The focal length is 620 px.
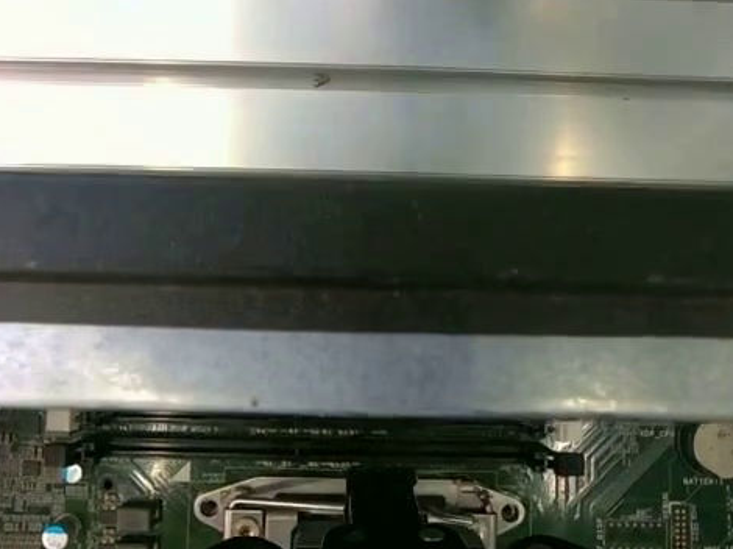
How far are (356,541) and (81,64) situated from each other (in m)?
0.199

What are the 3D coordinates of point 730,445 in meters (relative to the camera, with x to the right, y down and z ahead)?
(0.113, 0.053, 0.197)

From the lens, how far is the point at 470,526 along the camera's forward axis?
0.192 meters

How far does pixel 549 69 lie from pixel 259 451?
0.173m

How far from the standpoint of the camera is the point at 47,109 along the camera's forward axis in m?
0.221

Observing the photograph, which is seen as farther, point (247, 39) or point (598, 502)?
point (247, 39)

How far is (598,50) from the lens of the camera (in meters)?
0.236

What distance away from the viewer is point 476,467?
19.6 cm

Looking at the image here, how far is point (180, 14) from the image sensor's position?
22.7 cm

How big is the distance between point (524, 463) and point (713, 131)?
145 mm

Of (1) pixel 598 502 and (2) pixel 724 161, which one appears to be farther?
(2) pixel 724 161

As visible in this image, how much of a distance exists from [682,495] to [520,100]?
0.146 m

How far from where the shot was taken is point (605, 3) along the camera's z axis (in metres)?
0.237

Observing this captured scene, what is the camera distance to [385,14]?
0.232 m

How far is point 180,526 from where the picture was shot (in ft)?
0.628

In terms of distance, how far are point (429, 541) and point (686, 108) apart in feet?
0.655

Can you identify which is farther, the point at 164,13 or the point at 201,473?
the point at 164,13

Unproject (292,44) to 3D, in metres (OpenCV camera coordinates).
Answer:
(-0.028, -0.087, 0.230)

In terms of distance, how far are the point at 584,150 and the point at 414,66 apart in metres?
0.071

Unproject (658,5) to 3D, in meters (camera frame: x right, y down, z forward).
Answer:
(0.113, -0.104, 0.238)

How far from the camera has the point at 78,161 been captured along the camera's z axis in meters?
0.220
